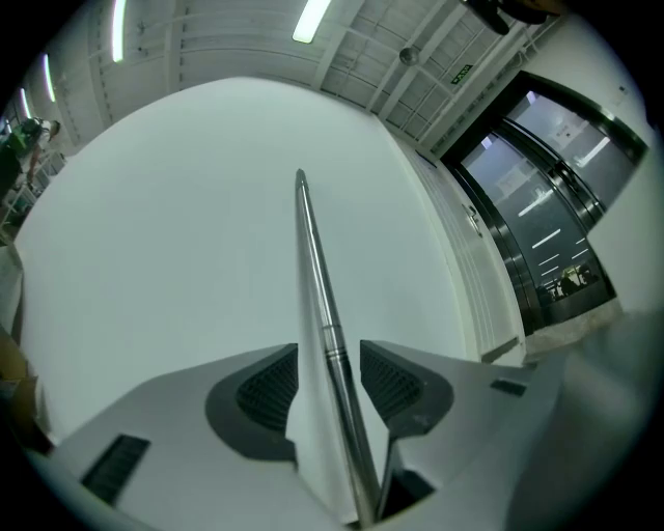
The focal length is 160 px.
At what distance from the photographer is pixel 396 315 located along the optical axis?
265 millimetres

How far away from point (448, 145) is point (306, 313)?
3.041 m

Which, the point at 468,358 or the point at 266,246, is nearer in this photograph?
the point at 266,246

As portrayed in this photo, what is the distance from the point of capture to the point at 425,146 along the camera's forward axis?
6.041 ft

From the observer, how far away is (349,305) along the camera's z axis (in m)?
0.237

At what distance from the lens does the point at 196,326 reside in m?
0.146

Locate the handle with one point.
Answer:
[317,279]

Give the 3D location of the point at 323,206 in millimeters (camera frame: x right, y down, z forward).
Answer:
(-21, -121, 311)

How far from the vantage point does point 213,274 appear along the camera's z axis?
0.179m

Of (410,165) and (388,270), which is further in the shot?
(410,165)

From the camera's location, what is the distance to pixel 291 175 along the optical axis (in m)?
0.319

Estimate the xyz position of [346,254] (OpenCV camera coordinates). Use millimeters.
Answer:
(22, -19, 279)

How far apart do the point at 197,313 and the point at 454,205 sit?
150.4 cm

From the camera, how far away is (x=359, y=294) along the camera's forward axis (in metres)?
0.254

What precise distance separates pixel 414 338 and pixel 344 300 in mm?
159

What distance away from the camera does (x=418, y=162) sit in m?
1.139

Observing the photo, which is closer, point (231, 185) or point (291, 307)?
point (291, 307)

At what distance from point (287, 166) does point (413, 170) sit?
0.635 m
